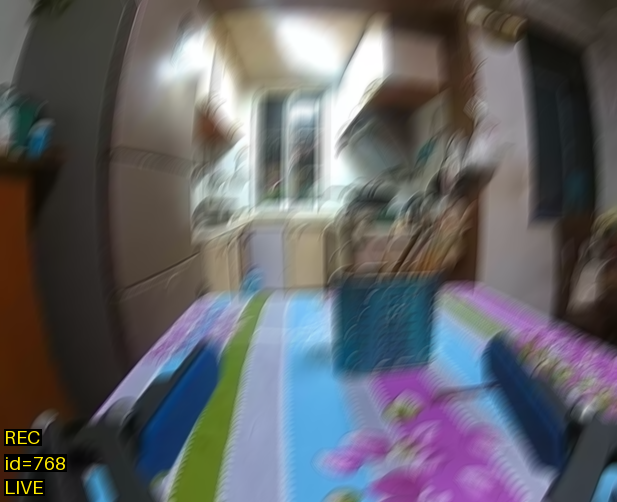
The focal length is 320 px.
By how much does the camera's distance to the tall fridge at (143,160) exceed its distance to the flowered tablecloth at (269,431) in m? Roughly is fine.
0.5 m
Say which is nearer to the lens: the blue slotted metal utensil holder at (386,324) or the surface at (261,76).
the blue slotted metal utensil holder at (386,324)
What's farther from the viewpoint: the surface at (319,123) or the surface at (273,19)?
the surface at (319,123)
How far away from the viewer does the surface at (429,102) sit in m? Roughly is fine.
1.9 m
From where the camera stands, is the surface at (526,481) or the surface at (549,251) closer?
the surface at (526,481)
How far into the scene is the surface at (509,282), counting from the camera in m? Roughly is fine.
1.5 m
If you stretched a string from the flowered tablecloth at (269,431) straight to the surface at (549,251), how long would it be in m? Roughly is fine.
1.8 m
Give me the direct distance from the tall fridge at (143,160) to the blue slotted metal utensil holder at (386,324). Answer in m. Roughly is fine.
0.8 m
